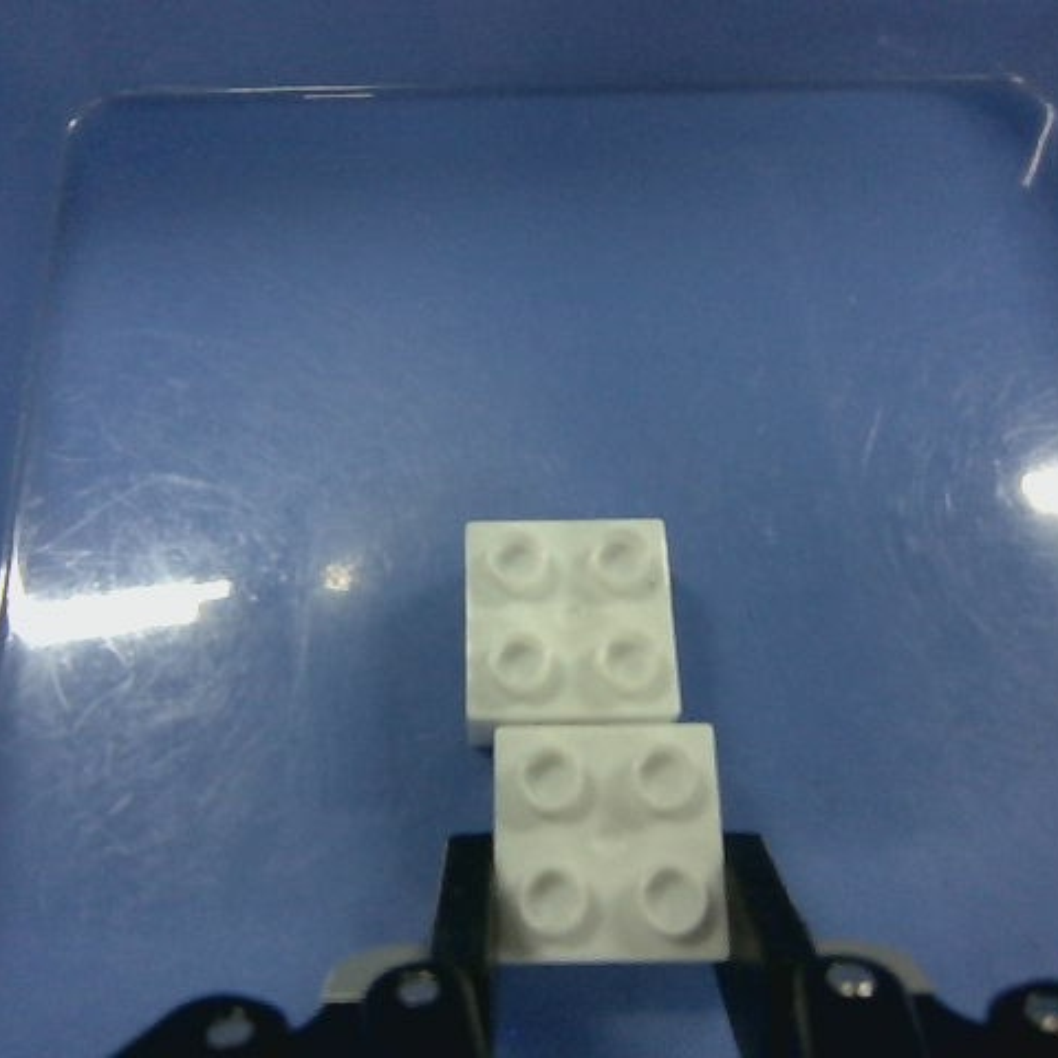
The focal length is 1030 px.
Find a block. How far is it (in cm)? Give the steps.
Location: (609, 860)
Endpoints: (608, 727), (612, 962)
Apparent span = √((612 - 608)² + (962 - 727)²) = 235 px
True span ≈ 3.1 cm
Depth = focal length · true span / apparent span = 1030 · 3.1 / 235 = 13.6 cm
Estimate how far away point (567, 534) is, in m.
0.162
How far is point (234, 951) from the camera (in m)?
0.155
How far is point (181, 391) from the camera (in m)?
0.194
